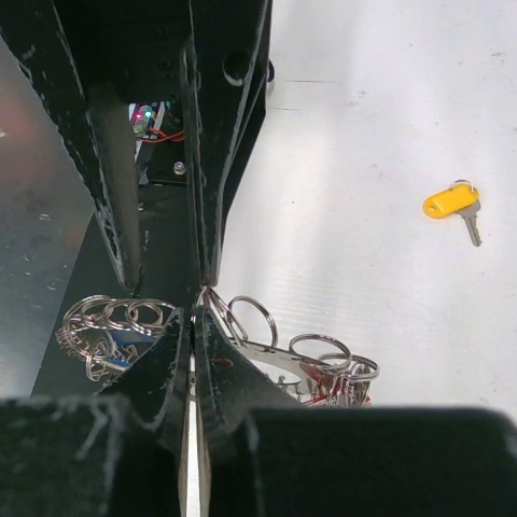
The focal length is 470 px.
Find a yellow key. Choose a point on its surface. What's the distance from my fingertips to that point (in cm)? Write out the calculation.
Where the fingertips would meet: at (194, 318), depth: about 14.9 cm
Yellow key: at (452, 199), depth: about 40.6 cm
Ahead = object depth - fingertip depth = 40.6 - 14.9 = 25.7 cm
Right of the fingertips: about 22.5 cm
Down from the fingertips: about -7.3 cm
Total distance = sqrt(ahead^2 + right^2 + down^2) = sqrt(25.7^2 + 22.5^2 + (-7.3)^2) = 34.9 cm
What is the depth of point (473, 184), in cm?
41.8
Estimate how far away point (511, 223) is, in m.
0.40
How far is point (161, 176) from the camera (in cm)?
47.0
